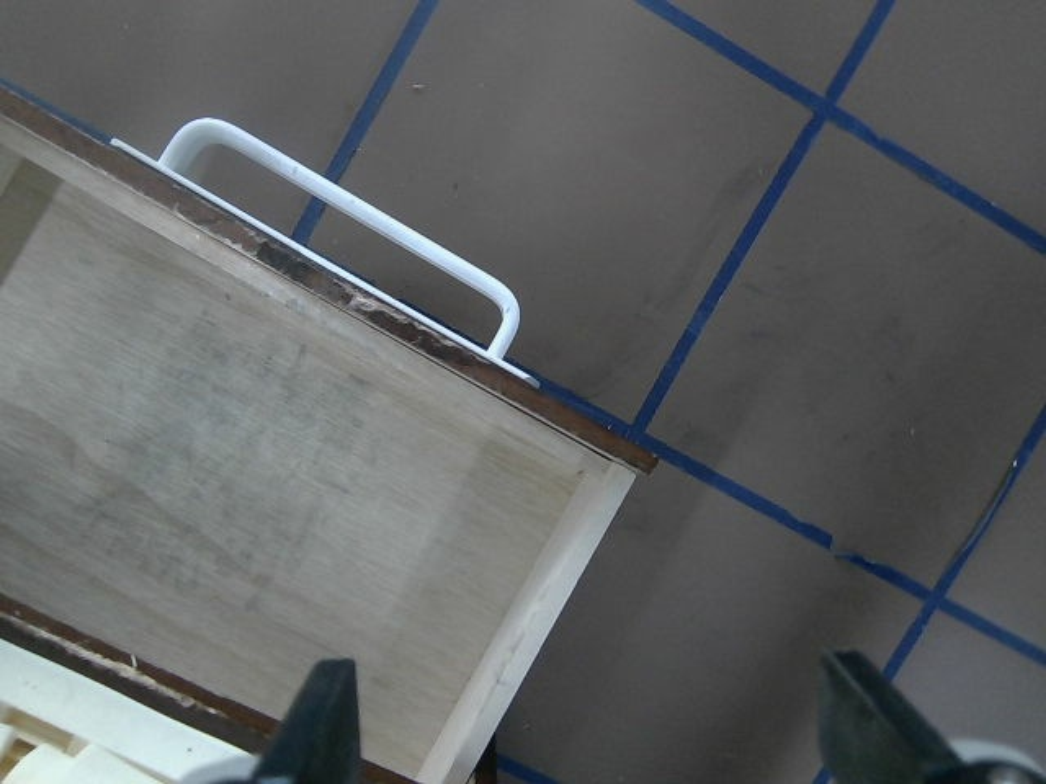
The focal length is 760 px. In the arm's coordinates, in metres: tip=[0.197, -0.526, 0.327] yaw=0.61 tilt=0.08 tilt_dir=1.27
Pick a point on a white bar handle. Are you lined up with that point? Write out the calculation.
White bar handle: pixel (208, 131)
Spot straight below the gripper: (527, 491)
Gap right in the picture ≈ -0.130 m
Gap up in the picture ≈ 0.161 m
Picture right, in the arm's axes = (cos(yaw), sin(yaw)) = (cos(0.61), sin(0.61)) = (0.820, 0.573)
Picture up, in the arm's axes = (-sin(yaw), cos(yaw)) = (-0.573, 0.820)
Move = gap right × picture right + gap up × picture up = -0.130 × (0.820, 0.573) + 0.161 × (-0.573, 0.820) = (-0.199, 0.058) m
Target = tip + move = (0.197, -0.526) + (-0.199, 0.058) = (-0.002, -0.468) m
Distance to move = √((-0.199)² + 0.058²) = 0.207 m
Lined up (within 0.02 m)? 0.207 ≥ 0.02, so no
